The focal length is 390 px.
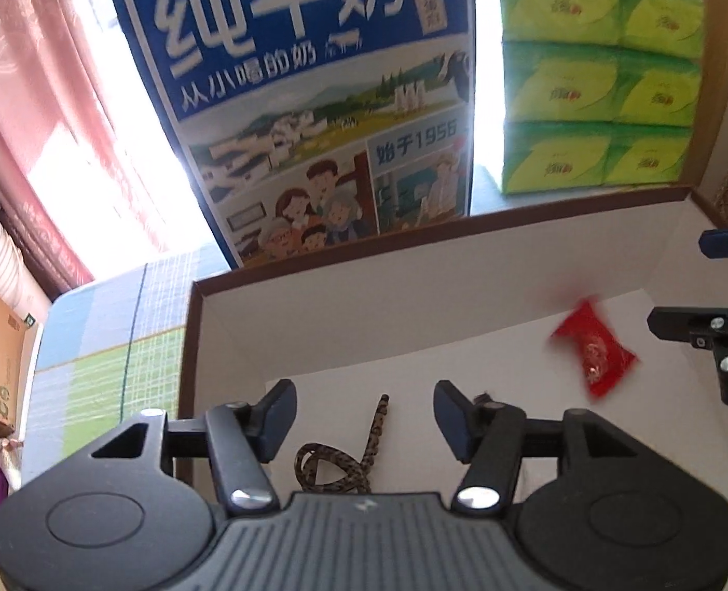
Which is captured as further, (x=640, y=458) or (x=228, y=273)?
(x=228, y=273)

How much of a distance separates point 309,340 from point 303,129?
0.135 meters

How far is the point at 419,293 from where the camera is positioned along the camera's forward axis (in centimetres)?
23.3

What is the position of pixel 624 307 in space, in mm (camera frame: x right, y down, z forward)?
(223, 11, 277)

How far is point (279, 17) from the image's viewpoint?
0.165 metres

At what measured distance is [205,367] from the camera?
0.610 ft

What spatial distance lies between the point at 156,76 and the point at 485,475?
0.214m

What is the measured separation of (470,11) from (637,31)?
0.663ft

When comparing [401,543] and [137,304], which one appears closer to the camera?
[401,543]

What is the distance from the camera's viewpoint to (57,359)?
32.5cm

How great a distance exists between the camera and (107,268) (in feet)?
4.022

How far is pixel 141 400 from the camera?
0.944 feet

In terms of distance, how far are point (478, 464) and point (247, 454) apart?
49 mm

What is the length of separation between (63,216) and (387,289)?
4.378 feet

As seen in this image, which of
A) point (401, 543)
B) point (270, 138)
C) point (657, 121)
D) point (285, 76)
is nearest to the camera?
point (401, 543)

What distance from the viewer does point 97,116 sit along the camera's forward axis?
86.2 cm

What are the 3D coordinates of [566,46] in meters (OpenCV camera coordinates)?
(0.185, -0.227, 0.264)

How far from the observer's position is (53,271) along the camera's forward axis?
1.079 metres

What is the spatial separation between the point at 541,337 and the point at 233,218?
0.239 meters

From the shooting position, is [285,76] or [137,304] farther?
[137,304]

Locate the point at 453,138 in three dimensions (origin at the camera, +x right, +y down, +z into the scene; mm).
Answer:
(72, -127, 289)

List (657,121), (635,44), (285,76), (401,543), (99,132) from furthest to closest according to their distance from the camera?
(99,132) → (657,121) → (635,44) → (285,76) → (401,543)

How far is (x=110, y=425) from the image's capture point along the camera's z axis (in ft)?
0.898
